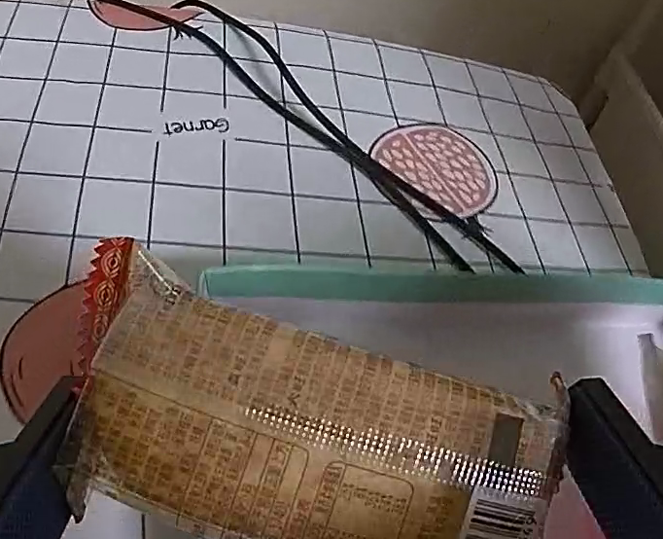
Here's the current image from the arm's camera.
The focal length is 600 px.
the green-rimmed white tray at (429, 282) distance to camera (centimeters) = 21.0
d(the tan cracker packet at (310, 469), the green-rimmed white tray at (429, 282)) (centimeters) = 12.8
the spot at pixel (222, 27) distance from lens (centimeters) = 30.2
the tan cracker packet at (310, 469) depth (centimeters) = 9.0
